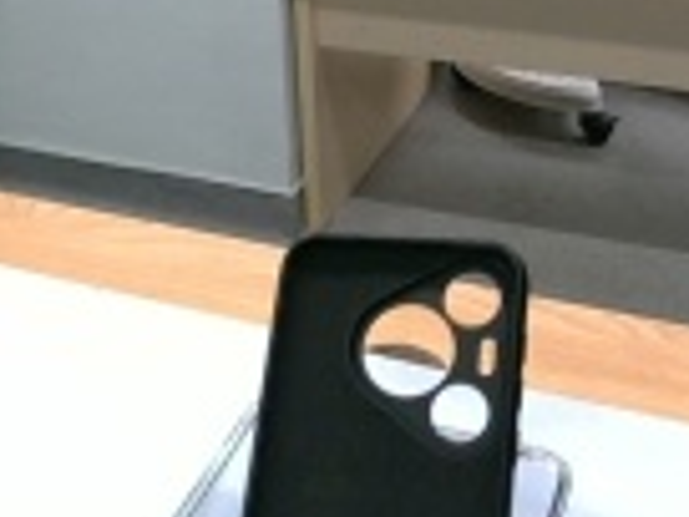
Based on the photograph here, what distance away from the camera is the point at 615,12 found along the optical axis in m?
1.434

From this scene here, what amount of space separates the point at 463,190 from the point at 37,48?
75.3 centimetres

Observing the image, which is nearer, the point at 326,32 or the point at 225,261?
the point at 225,261

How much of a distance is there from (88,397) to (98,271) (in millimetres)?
134

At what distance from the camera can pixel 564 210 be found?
6.013ft

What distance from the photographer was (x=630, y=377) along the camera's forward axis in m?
0.504

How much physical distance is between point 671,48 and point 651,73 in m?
0.045

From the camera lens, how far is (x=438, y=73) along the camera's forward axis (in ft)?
7.479

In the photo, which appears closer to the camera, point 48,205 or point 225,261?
point 225,261

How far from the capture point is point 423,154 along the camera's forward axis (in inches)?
79.73

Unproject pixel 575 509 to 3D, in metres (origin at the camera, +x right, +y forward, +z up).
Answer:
(0.083, 0.407, -0.089)

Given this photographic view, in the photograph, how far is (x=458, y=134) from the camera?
82.21 inches

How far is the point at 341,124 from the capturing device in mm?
1803

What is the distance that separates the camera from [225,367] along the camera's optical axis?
48.3cm

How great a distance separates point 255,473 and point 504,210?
1.540 metres

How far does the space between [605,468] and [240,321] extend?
0.580 ft

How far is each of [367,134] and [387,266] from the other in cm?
158.0

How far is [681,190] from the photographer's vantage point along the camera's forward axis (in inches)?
73.84

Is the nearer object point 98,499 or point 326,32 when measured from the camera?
point 98,499

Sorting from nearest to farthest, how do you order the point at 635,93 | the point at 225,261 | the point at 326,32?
1. the point at 225,261
2. the point at 326,32
3. the point at 635,93

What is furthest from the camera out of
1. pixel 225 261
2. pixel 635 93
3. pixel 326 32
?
pixel 635 93

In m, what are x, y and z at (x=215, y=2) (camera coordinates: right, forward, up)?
(-0.192, 1.615, 0.383)

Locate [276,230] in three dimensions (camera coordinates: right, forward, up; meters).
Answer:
(-0.111, 1.790, 0.048)
